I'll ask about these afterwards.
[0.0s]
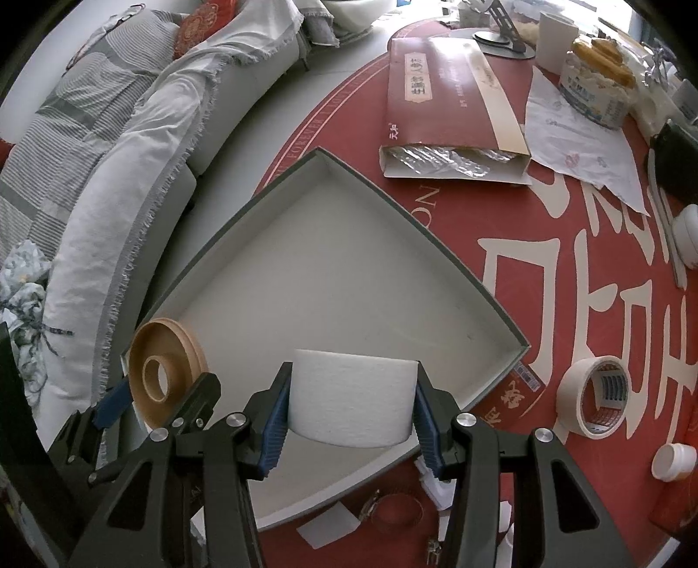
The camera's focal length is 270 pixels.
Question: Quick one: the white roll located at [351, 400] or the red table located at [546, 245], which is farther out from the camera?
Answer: The red table.

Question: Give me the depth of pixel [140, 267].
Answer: 62.4 cm.

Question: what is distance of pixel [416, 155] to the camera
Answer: 18.1 cm.

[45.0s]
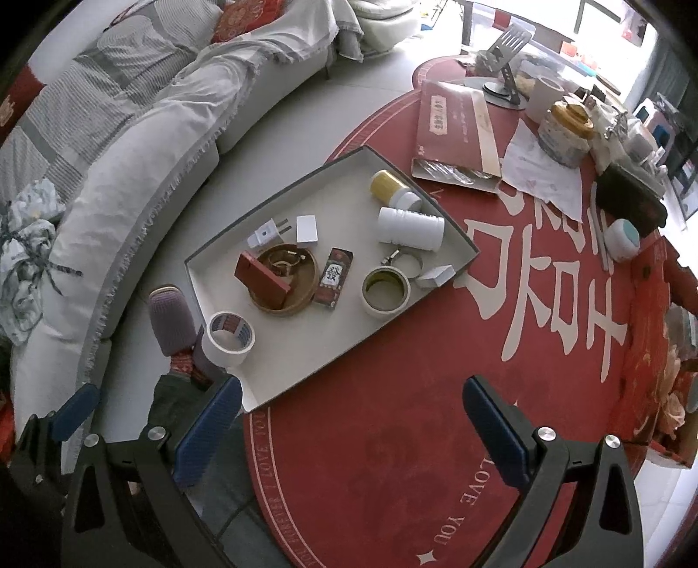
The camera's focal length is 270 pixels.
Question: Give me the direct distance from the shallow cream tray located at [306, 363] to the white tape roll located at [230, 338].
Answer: 9.7 cm.

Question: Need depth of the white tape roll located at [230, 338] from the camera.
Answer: 28.9 cm.

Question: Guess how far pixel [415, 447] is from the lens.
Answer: 23.5 cm.

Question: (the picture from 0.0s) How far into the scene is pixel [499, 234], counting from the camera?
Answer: 17.2 cm.

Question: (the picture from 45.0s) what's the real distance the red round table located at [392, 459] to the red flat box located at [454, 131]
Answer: 44.4 cm.

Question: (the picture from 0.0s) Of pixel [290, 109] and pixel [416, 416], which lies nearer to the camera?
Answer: Pixel [416, 416].

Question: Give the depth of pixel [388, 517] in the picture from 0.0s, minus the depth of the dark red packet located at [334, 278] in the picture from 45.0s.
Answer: -14.4 cm.

